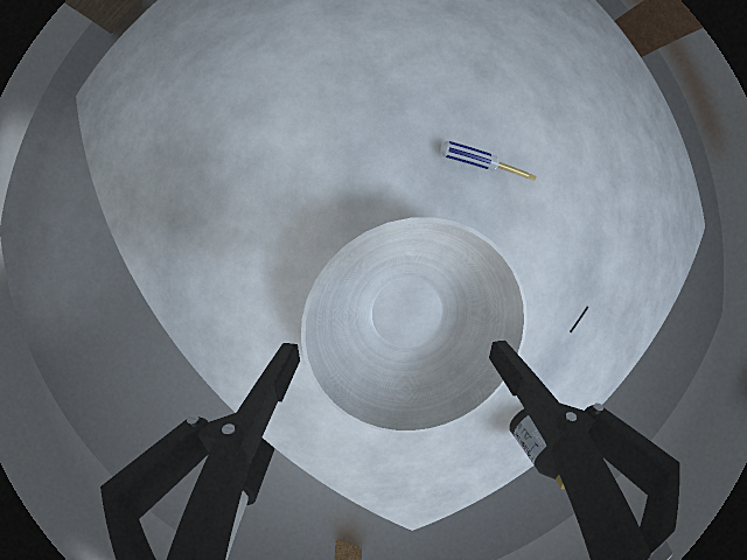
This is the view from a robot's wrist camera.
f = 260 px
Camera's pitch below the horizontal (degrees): 80
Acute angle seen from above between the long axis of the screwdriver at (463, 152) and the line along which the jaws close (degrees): 10
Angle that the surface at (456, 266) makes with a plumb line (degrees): 40
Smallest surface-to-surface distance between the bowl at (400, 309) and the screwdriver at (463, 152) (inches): 3.2
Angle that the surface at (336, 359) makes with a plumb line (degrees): 27
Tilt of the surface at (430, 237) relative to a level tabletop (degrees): 64
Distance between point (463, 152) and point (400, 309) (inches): 6.2
